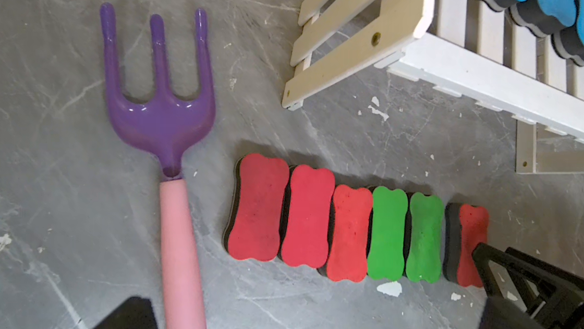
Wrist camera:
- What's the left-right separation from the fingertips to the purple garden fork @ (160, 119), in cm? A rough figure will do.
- About 11 cm to the left.
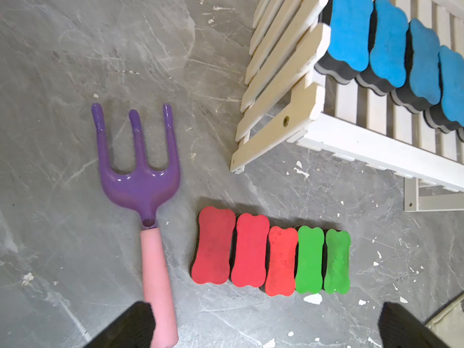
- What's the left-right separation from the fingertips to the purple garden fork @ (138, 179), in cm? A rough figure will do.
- About 12 cm to the left.
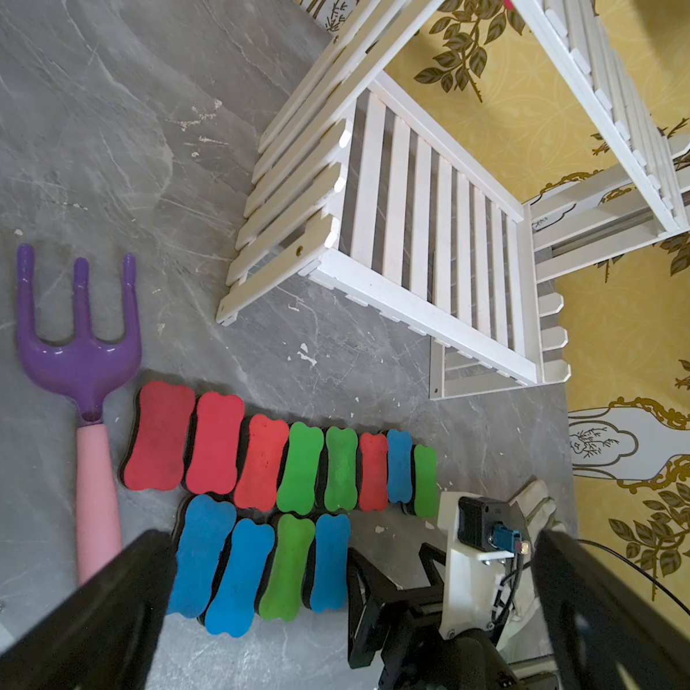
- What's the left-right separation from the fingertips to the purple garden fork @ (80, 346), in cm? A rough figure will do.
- About 19 cm to the left.
